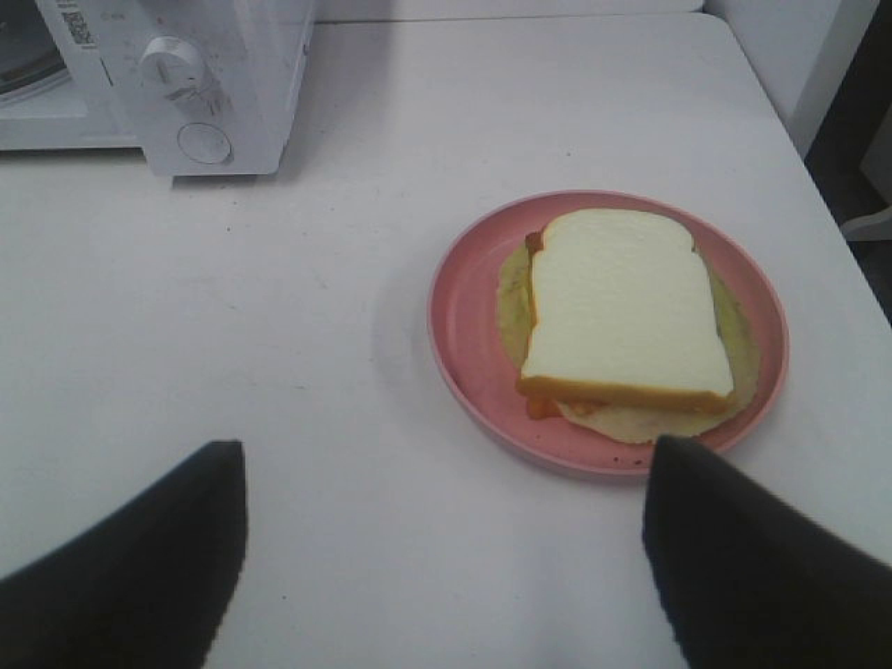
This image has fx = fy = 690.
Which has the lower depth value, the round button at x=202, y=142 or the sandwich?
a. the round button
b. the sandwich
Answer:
b
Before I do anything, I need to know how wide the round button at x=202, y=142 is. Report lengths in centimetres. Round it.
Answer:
4 cm
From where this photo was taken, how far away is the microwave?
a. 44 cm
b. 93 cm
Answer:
a
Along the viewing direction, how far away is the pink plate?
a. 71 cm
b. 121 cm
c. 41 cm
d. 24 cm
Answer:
c
